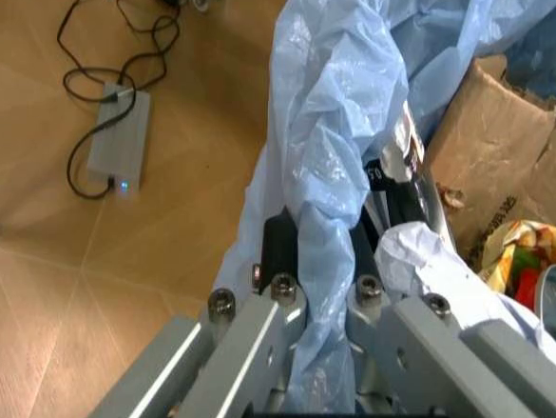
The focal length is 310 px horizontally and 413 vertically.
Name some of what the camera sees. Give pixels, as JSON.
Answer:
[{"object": "bag", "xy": [337, 140]}, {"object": "colourful wrapper", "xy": [527, 254]}]

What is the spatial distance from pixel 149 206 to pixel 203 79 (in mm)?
466

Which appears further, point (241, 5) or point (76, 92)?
point (241, 5)

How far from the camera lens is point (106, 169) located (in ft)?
2.908

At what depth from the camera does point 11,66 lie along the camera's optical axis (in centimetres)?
92.5

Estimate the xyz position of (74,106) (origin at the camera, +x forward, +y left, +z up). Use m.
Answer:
(0.951, 0.625, 0.237)

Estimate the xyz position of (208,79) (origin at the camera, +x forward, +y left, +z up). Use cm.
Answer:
(120.3, 26.9, 37.7)

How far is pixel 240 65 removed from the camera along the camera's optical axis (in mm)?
1305

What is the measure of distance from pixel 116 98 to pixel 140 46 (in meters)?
0.248

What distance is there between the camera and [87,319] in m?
0.755

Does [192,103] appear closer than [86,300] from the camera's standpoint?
No

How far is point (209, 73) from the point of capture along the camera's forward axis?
1.217 meters

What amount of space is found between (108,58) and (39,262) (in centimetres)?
57.1

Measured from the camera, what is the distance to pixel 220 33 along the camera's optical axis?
1332 millimetres

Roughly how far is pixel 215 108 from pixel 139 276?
0.549m

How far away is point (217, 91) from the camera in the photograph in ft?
3.927

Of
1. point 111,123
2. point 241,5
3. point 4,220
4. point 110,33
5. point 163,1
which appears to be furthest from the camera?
point 241,5

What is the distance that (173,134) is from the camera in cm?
104.9
